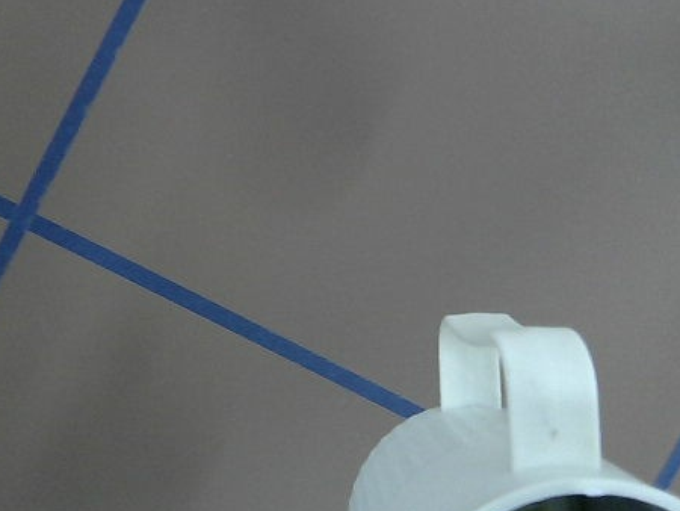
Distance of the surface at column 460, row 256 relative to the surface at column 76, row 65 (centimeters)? Close to 22.9 cm.
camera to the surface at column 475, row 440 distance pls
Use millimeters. I'd say 170 mm.
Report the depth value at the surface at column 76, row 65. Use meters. Maybe 0.361 m.
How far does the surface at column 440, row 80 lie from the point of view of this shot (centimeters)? Its depth is about 38.4 cm.
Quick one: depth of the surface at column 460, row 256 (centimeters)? The surface at column 460, row 256 sits about 39.6 cm away.
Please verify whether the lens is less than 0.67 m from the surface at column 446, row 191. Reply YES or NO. YES.
